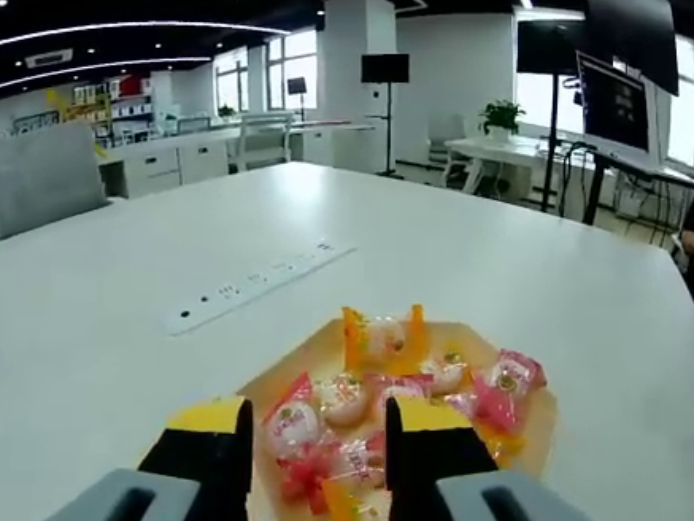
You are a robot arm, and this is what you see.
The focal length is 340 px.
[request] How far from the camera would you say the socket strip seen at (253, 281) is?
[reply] approximately 39.6 cm
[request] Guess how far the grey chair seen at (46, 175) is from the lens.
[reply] approximately 79.9 cm
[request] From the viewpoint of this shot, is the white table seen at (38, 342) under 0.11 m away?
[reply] no
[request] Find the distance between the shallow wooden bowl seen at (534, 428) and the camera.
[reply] approximately 17.8 cm
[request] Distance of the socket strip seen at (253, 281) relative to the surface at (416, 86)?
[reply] approximately 501.9 cm
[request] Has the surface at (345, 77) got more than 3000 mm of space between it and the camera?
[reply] yes
